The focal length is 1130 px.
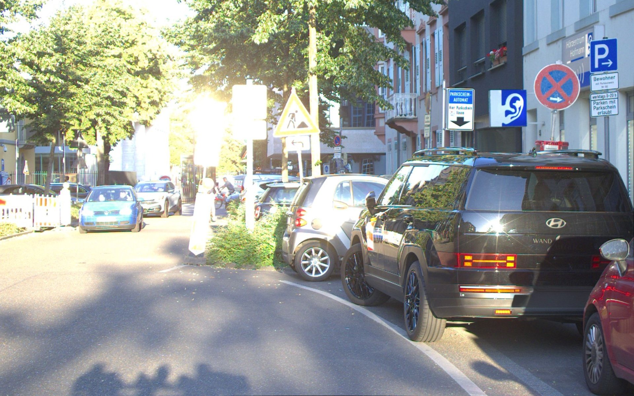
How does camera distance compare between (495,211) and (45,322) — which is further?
(45,322)

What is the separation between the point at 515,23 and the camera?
93.3ft

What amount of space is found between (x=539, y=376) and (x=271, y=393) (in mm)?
2257

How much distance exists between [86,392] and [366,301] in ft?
17.7

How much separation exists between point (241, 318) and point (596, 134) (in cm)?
1216

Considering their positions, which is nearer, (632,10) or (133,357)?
(133,357)

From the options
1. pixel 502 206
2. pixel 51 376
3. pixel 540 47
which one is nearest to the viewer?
pixel 51 376

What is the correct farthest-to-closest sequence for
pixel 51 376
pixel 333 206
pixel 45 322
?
pixel 333 206
pixel 45 322
pixel 51 376

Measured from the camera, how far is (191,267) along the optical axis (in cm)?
1925

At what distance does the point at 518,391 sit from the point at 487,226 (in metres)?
1.70

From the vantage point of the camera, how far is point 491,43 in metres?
31.3

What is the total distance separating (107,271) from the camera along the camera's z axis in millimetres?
18185

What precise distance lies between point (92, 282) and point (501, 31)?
16.4 meters

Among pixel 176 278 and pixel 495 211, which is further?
pixel 176 278

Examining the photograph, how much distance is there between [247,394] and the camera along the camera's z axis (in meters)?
7.92

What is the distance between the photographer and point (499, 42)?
96.1 feet

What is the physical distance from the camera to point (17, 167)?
65.5 metres

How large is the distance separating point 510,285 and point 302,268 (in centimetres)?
841

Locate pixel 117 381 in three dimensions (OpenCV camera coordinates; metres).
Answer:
(-1.46, 1.38, 8.37)

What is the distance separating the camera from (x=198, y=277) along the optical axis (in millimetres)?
16873

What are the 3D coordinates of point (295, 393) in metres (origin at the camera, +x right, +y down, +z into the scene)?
(-0.14, 1.39, 7.92)

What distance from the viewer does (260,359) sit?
9.30 metres

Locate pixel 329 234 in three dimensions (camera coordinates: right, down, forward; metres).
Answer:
(0.21, 0.58, 16.27)
